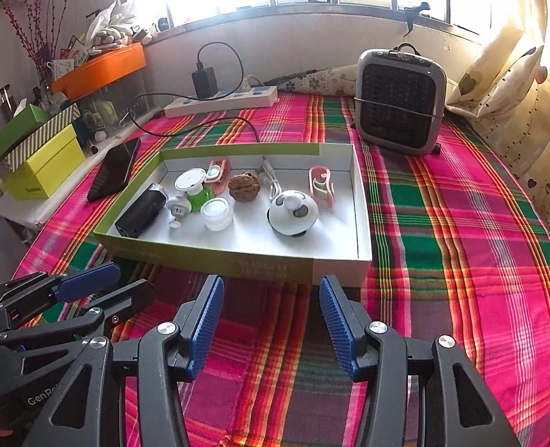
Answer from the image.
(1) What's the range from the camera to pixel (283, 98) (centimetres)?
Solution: Around 47.2 centimetres.
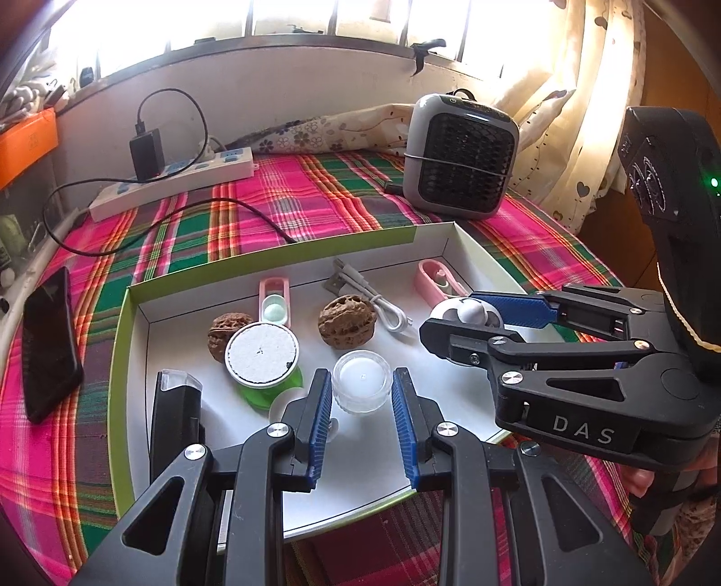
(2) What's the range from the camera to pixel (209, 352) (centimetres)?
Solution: Around 14.4 centimetres.
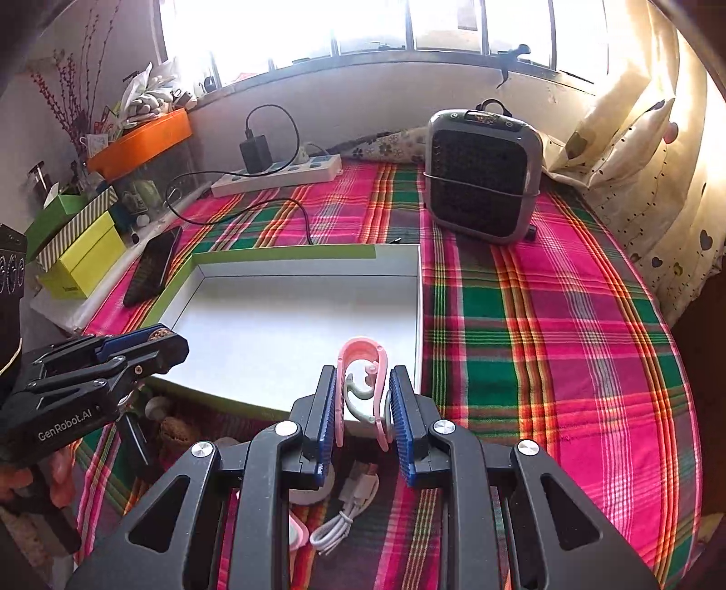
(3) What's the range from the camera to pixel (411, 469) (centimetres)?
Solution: Around 6.8 centimetres.
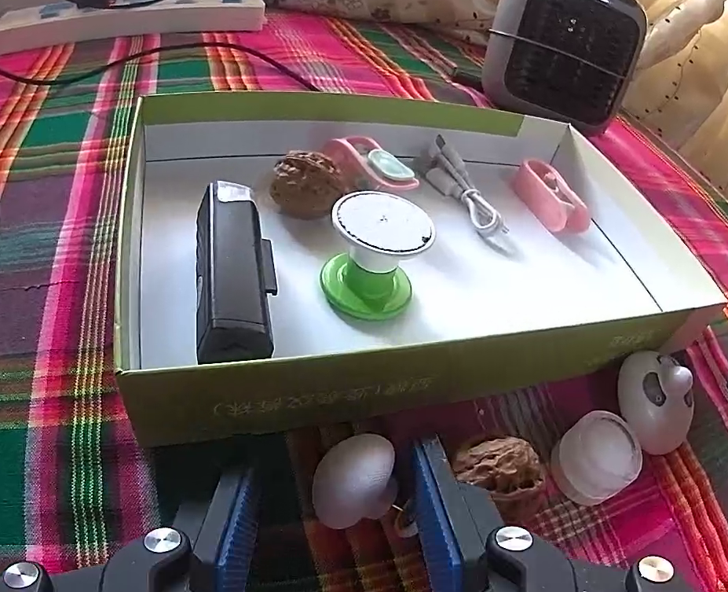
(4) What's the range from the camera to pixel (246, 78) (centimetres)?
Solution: Around 29.2 centimetres.
